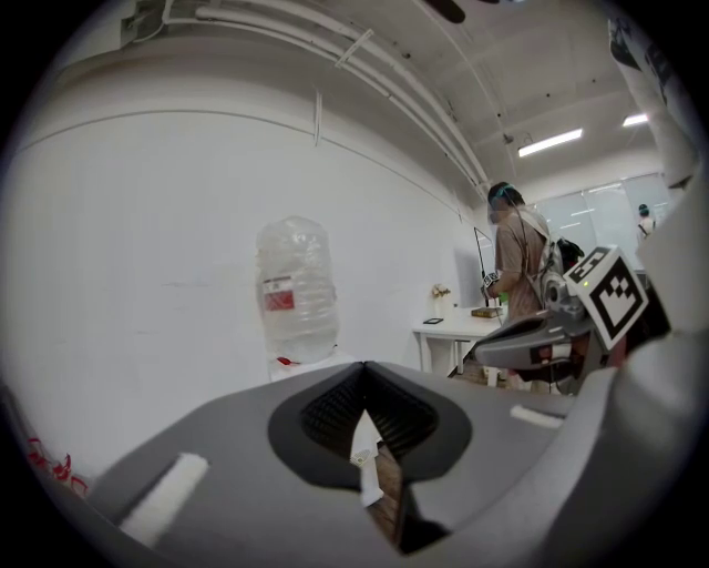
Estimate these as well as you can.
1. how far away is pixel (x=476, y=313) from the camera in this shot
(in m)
1.098
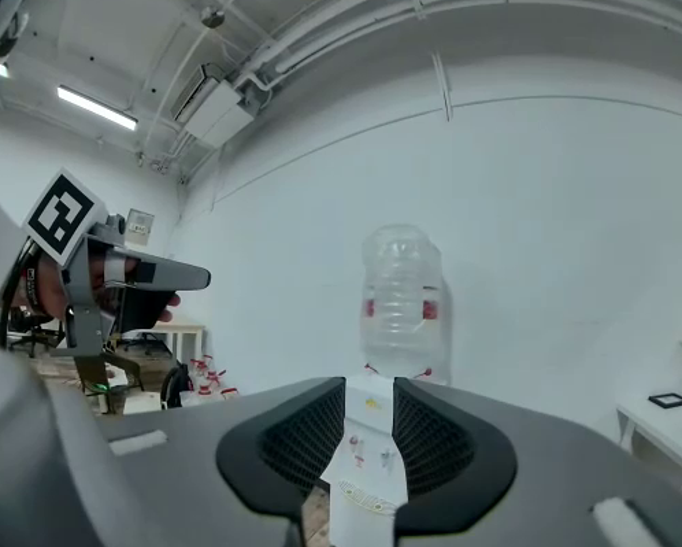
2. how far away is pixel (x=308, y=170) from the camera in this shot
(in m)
1.327
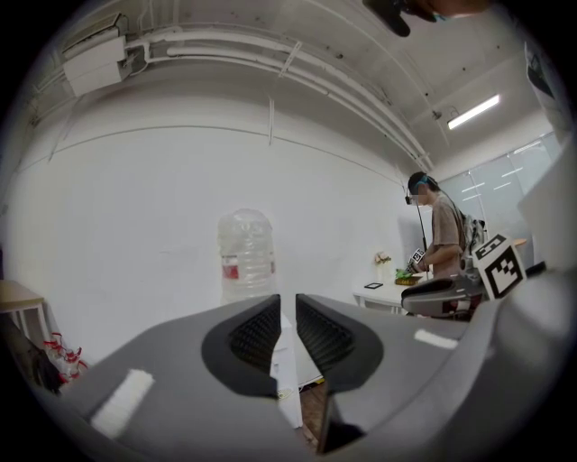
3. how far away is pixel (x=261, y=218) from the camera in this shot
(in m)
0.605
